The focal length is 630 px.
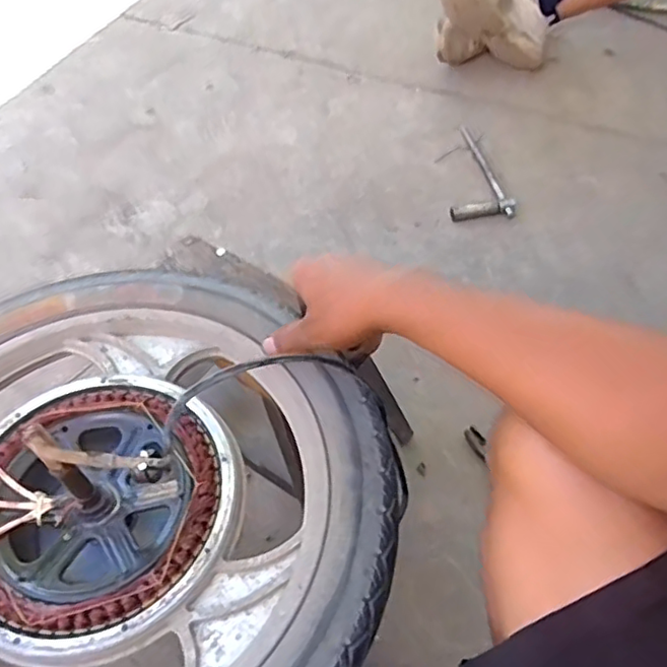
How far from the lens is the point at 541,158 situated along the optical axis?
110.2 cm

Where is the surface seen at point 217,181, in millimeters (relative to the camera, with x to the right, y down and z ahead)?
(-207, -271, 1145)

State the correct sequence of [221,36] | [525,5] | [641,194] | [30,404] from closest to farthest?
[30,404]
[641,194]
[525,5]
[221,36]

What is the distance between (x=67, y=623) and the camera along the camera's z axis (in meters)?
0.421

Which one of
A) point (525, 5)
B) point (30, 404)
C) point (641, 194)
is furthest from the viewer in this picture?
point (525, 5)

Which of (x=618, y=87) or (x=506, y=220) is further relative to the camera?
(x=618, y=87)

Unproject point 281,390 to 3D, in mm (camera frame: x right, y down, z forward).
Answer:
(-44, 49, 535)

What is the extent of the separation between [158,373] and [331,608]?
0.850 ft

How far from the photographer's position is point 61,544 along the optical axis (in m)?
0.467

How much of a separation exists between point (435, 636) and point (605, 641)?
0.384 metres

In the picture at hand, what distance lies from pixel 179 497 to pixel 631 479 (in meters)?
0.316

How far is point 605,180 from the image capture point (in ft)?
3.391

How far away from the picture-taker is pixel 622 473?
0.351 m

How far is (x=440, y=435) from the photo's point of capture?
2.777ft

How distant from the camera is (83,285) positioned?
59.7cm

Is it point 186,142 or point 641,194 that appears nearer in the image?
point 641,194

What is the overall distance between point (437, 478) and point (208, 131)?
79.7cm

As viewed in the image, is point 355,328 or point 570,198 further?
point 570,198

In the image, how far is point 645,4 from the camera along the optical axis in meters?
1.305

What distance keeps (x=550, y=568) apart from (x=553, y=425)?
92 mm

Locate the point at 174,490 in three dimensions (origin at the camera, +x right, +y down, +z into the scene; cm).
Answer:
(-12.4, 12.3, 48.5)

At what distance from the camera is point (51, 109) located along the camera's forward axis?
4.143 feet

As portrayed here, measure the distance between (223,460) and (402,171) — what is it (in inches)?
29.40
